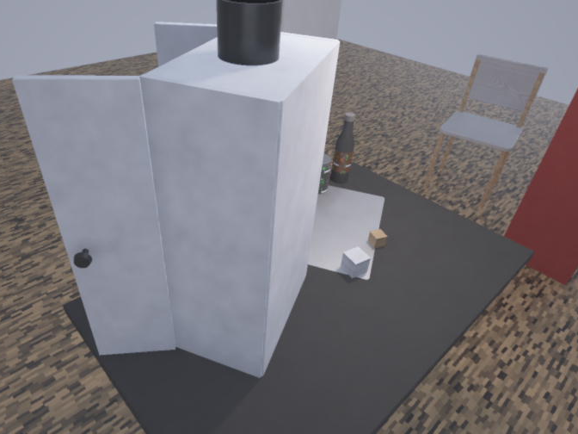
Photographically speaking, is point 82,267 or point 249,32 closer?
point 249,32

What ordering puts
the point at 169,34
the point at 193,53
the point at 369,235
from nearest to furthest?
the point at 193,53 < the point at 169,34 < the point at 369,235

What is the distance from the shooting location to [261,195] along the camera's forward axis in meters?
0.562

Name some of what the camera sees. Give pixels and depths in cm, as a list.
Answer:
- mug (249, 31): 55.4 cm
- bottle (343, 151): 133.7 cm
- block (355, 262): 102.7 cm

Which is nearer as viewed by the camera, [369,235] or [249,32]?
[249,32]

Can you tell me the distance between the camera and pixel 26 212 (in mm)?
2482

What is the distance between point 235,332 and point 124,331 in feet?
0.718

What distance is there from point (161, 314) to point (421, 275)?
65.5 centimetres

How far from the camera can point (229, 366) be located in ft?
2.695

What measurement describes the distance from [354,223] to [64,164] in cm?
84.4

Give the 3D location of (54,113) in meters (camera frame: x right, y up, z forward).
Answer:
(-0.299, 0.132, 0.517)

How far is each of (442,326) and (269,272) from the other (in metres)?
0.506

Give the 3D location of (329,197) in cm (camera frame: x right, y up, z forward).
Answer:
(12.9, 6.1, 133.4)

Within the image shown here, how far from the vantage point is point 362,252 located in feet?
3.470

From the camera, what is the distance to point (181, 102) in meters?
0.519

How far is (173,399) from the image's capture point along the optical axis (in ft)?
2.480

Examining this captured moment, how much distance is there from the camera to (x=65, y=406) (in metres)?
1.563

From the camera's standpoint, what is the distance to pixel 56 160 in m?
0.555
